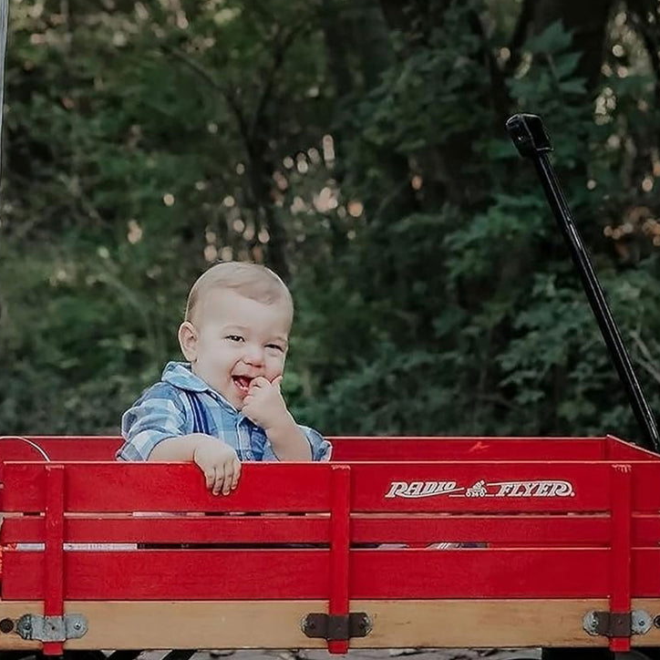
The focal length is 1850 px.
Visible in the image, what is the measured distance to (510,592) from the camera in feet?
12.8

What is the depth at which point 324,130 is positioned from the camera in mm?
12976

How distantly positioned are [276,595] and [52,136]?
11952 millimetres

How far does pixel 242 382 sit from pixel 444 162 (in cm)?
632

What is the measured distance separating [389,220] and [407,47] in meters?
1.23

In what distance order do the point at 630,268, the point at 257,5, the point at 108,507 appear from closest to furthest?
1. the point at 108,507
2. the point at 630,268
3. the point at 257,5

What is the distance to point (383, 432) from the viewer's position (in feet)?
35.0

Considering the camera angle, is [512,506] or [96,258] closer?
[512,506]

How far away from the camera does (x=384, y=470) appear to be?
152 inches

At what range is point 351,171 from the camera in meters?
11.5

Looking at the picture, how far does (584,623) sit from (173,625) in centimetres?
86

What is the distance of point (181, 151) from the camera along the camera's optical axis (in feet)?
45.7

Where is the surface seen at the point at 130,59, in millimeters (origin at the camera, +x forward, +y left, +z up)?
(13990, 1504, 2041)

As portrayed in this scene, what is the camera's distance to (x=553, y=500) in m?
3.90

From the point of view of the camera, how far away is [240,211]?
13.5 metres

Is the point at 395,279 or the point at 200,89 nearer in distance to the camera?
the point at 395,279

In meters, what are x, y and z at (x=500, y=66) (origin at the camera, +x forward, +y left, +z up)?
(9.99, -0.92, 1.43)

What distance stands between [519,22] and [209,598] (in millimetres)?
6412

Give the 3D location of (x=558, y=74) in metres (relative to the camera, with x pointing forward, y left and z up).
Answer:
(8.94, -1.10, 1.24)

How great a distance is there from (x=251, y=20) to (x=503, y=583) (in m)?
9.10

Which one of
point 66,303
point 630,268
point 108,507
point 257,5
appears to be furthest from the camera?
point 66,303

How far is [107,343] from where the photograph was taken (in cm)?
1395

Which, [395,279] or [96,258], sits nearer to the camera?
[395,279]
